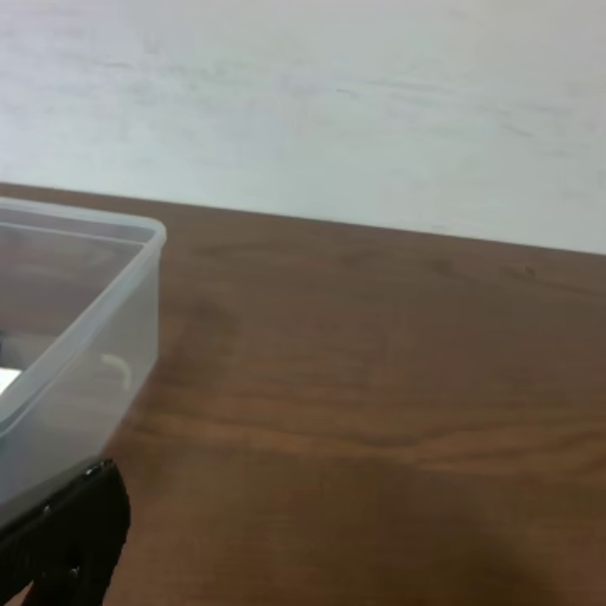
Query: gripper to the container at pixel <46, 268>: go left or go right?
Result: left
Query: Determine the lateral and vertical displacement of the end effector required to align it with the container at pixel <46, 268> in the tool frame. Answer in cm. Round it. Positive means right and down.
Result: -22, 6
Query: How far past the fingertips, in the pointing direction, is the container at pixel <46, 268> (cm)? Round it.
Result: 26
